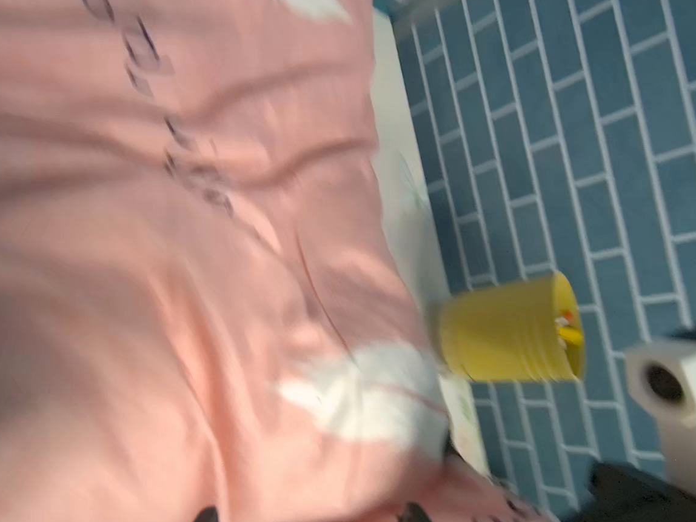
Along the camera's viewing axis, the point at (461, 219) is 67.1 centimetres out.
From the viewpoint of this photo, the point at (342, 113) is 32.2 centimetres away.
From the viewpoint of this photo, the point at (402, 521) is 8.8 centimetres away.
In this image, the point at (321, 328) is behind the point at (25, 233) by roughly 9.7 centimetres.
